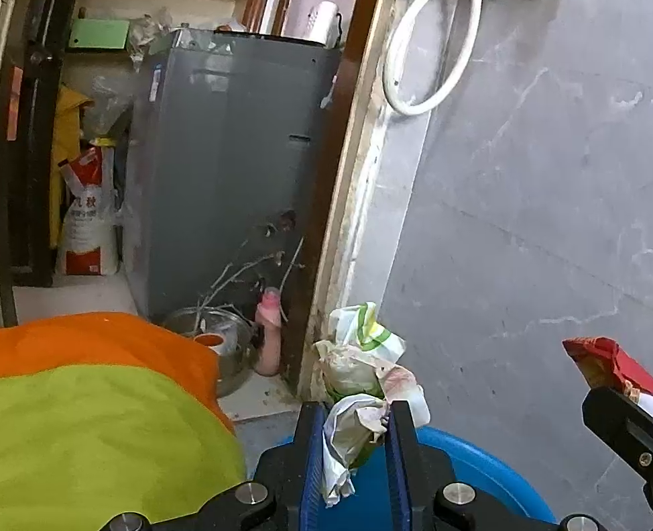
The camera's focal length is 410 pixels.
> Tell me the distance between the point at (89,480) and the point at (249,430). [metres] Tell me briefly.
The distance is about 0.778 m.
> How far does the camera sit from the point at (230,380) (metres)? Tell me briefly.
0.948 m, roughly.
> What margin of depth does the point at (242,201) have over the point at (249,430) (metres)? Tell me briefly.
The point at (242,201) is farther by 0.215 m.
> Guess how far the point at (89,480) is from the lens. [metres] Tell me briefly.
Somewhere near 0.142 m.
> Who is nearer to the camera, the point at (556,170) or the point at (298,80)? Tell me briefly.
That would be the point at (556,170).
